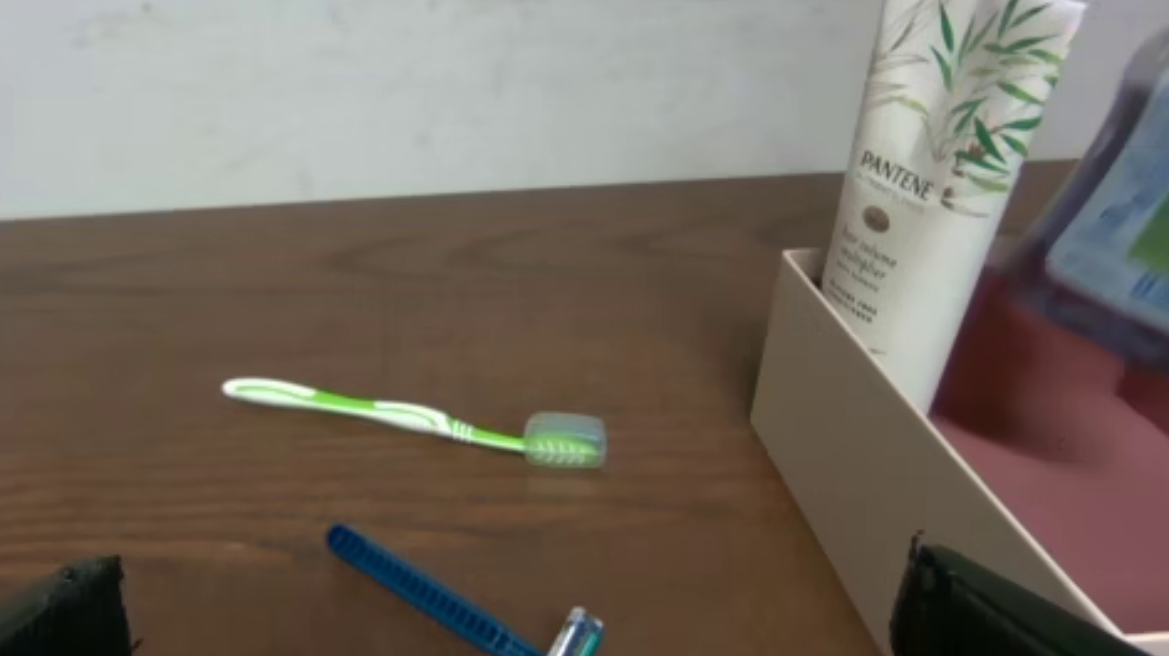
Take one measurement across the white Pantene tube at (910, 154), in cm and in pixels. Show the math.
Real span ≈ 5.4 cm
Edges: (855, 132), (1007, 192)
Apparent span = √((1007 − 855)² + (192 − 132)²) = 163 px
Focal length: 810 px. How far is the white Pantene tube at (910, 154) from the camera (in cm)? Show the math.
Depth = focal length × real span ÷ apparent span = 810 × 5.4 ÷ 163 = 26.8 cm
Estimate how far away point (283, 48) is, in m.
0.55
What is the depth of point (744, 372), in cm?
41.8
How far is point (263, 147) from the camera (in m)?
0.58
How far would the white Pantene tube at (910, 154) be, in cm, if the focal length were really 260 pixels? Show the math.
Depth = focal length × real span ÷ apparent span = 260 × 5.4 ÷ 163 = 8.6 cm
